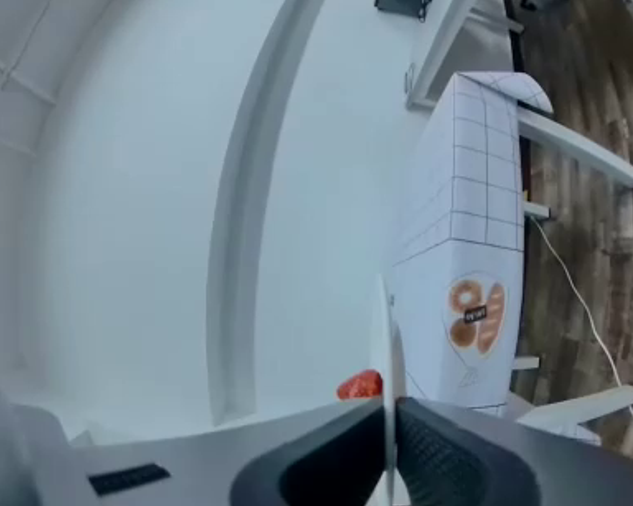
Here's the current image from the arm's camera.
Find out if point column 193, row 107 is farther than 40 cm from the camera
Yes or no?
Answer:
yes
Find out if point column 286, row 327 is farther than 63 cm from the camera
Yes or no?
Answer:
yes
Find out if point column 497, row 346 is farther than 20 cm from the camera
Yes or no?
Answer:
yes
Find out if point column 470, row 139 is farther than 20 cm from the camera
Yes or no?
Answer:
yes
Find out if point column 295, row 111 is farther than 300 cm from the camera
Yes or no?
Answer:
no
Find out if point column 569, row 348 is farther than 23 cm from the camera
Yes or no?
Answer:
yes
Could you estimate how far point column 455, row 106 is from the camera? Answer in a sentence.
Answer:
It's 36.8 cm away.
